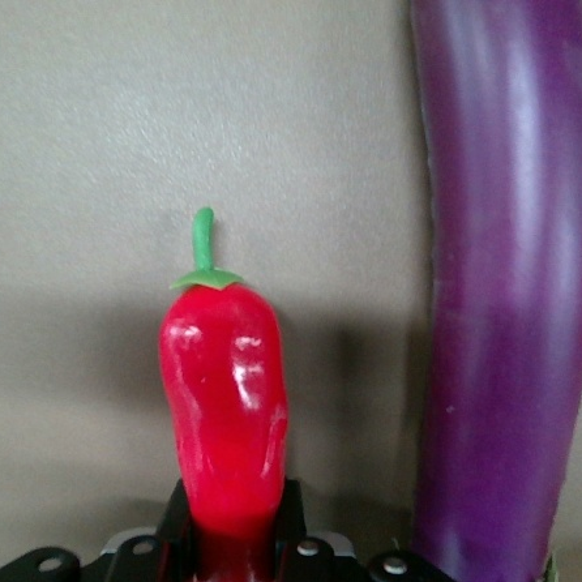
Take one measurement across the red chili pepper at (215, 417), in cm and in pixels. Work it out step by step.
Real span ≈ 2.8 cm
Opposite edges: (174, 422), (286, 410)
Span in the image = √((286 - 174)² + (422 - 410)²) = 113 px
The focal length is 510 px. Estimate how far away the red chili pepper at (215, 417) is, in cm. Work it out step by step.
Distance from the camera = focal length · real span / span in the image = 510 · 2.8 / 113 = 12.6 cm
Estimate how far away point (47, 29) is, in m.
0.136
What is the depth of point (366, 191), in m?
0.146
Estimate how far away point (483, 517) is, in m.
0.130
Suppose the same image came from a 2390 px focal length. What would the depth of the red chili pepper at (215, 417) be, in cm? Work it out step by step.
Distance from the camera = focal length · real span / span in the image = 2390 · 2.8 / 113 = 59.2 cm
